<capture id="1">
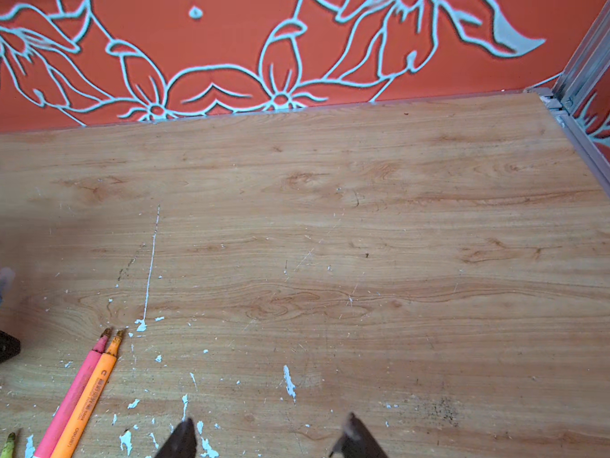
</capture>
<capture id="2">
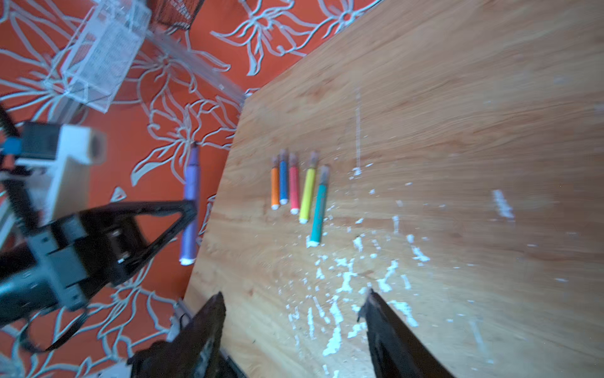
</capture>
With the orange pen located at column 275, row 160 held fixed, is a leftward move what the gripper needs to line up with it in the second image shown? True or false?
true

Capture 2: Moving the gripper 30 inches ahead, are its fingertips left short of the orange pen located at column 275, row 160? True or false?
false

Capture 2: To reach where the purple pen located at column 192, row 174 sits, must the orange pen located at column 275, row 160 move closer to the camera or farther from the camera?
closer

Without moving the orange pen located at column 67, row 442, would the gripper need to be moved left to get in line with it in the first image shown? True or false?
true

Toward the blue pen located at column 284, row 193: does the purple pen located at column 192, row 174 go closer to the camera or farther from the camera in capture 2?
farther

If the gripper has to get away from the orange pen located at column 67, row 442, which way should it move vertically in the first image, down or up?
up

